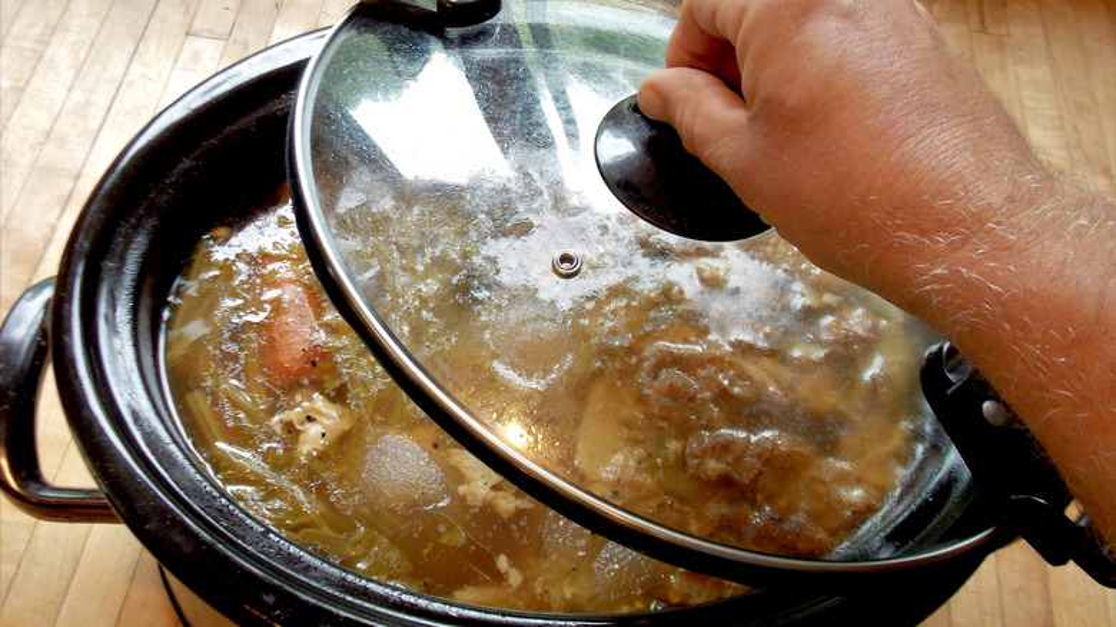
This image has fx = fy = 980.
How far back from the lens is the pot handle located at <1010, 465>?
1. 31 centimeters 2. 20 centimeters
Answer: 1.
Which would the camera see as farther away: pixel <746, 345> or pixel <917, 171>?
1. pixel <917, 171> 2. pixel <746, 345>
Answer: 2.
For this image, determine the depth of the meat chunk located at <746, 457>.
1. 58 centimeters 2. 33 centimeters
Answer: 2.
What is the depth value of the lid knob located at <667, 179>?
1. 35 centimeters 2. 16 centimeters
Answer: 1.
